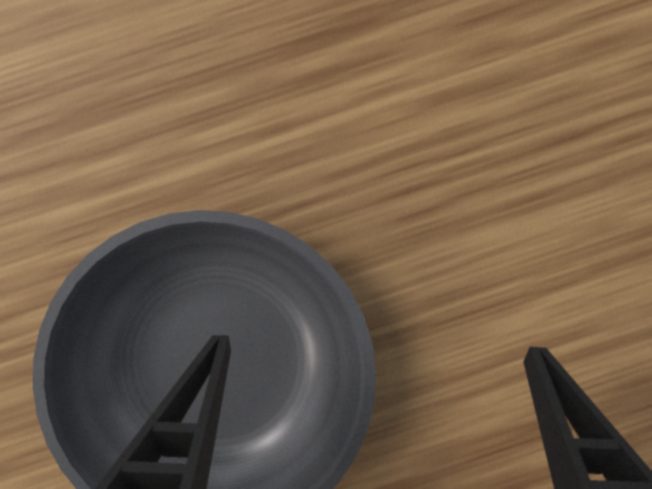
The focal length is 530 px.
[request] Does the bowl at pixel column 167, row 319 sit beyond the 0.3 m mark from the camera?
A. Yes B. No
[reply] B.
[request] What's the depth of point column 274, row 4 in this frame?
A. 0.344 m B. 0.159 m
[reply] B.
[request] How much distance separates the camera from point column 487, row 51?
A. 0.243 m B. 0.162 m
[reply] B.
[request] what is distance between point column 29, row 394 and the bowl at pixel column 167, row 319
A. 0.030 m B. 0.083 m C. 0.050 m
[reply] C.
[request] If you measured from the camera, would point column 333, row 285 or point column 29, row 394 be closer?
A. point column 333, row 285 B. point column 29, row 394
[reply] A.
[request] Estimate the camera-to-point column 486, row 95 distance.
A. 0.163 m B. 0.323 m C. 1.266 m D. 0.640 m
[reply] A.
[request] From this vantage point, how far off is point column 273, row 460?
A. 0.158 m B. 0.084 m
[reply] A.
